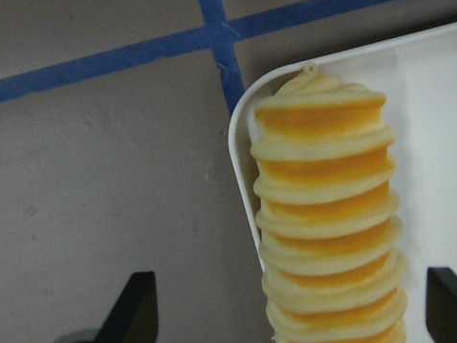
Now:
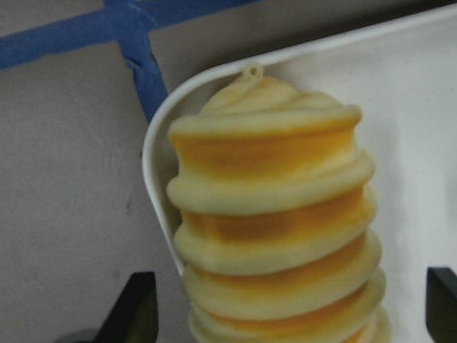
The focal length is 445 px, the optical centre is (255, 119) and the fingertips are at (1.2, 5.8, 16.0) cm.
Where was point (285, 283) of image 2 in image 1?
[336, 211]
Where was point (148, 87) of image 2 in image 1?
[230, 82]
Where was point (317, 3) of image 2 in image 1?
[353, 23]
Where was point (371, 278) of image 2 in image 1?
[393, 217]
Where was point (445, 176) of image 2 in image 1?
[443, 150]
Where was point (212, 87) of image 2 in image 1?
[278, 82]
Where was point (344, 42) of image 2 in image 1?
[372, 50]
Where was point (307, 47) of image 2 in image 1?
[347, 53]
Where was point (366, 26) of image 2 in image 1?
[386, 39]
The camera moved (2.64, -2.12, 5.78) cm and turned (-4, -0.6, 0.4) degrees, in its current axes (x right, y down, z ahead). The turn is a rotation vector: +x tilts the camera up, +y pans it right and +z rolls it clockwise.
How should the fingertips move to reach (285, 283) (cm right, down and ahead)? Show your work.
Match in image 1: (336, 211)
Lens distortion: small
Without the rotation = (336, 211) rotated by (4, 0.6, -0.4) degrees = (340, 179)
Shift in y = 179 − 283 = -104 px
Pixels from centre = 179 − 119 = 60 px
Depth = (focal length × move down − pixels from centre × move ahead) ÷ shift = (445 × (-2.12) − 60 × 5.78) ÷ (-104) = (-943.4 − 346.8) ÷ (-104) = -1290.2 ÷ (-104) = 12.4 cm
Right of the camera = (x − centre x) × depth ÷ focal length = (285 − 255) × 12.4 ÷ 445 = 0.8 cm
Down from the camera = (y − centre y) × depth ÷ focal length = (283 − 119) × 12.4 ÷ 445 = 4.6 cm
From the fingertips = (right, down, depth) − fingertips = (0.8, 4.6, 12.4) − (1.2, 5.8, 16.0) = (-0.4, -1.2, -3.6) cm
If I closed now, would that point be between the fingertips? maybe
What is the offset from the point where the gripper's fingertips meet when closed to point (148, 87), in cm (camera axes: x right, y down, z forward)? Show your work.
Match in image 1: (230, 82)
Lens distortion: small
Without the rotation = (230, 82) rotated by (4, 0.6, -0.4) degrees = (234, 51)
Shift in x = 234 − 148 = 86 px
Pixels from centre = 234 − 255 = -21 px
Depth = (focal length × move right − pixels from centre × move ahead) ÷ shift = (445 × 2.64 − (-21) × 5.78) ÷ 86 = (1174.8 − (-121.38)) ÷ 86 = 1296.18 ÷ 86 = 15.1 cm
Right of the camera = (x − centre x) × depth ÷ focal length = (148 − 255) × 15.1 ÷ 445 = -3.6 cm
Down from the camera = (y − centre y) × depth ÷ focal length = (87 − 119) × 15.1 ÷ 445 = -1.1 cm
From the fingertips = (right, down, depth) − fingertips = (-3.6, -1.1, 15.1) − (1.2, 5.8, 16.0) = (-4.8, -6.9, -0.9) cm
If I closed now, would that point be between the fingertips? no
